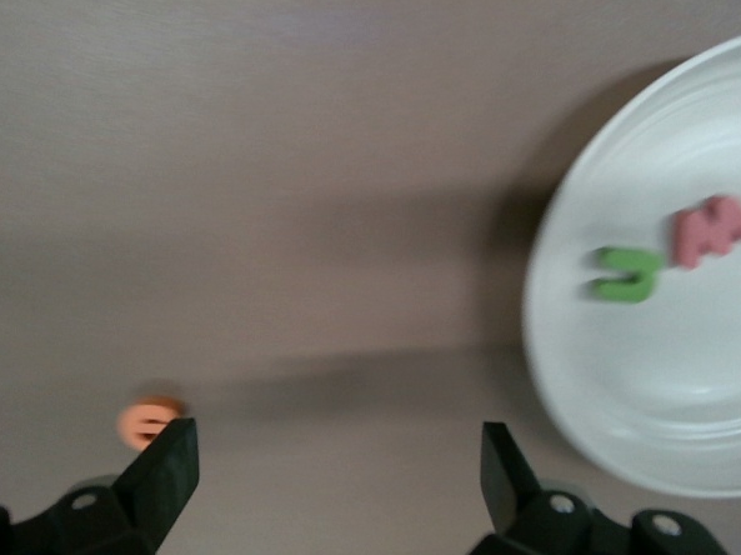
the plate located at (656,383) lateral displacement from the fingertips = 14.4 centimetres to the right
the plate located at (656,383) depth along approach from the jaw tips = 6.0 centimetres
